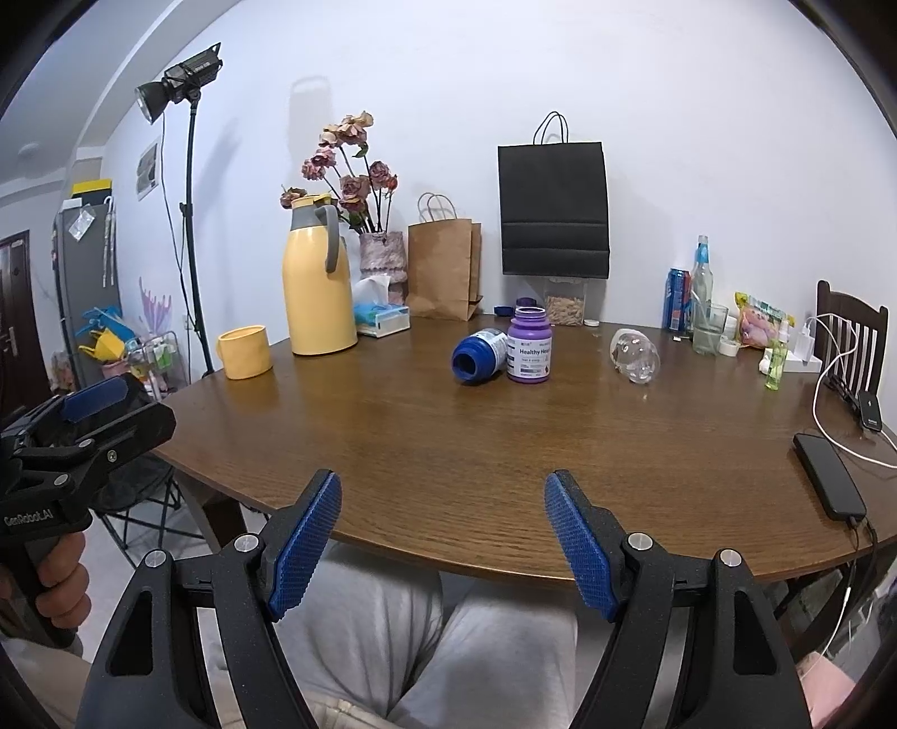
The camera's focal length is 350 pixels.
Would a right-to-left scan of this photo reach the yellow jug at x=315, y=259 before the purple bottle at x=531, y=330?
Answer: no
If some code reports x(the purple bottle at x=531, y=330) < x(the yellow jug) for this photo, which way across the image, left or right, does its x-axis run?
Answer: left
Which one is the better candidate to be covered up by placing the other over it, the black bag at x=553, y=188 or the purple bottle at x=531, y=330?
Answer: the purple bottle
